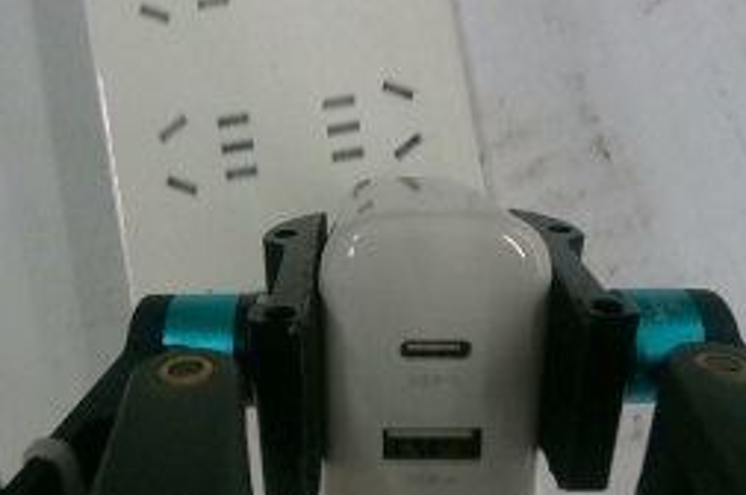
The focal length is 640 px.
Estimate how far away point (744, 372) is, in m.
0.074
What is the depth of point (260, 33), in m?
0.151
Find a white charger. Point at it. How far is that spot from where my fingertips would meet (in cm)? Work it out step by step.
Where the fingertips would meet: pixel (415, 340), depth ≈ 11.2 cm
White charger: pixel (437, 266), depth ≈ 9.1 cm
Forward = object depth − fingertip depth = 9.1 − 11.2 = -2.1 cm
Right of the fingertips ≈ 0.1 cm
Down from the fingertips ≈ -1.2 cm
Distance = √(forward² + right² + down²) = √((-2.1)² + 0.1² + (-1.2)²) = 2.4 cm
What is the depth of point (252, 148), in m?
0.150
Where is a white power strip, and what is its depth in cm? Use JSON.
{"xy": [275, 54], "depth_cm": 15.1}
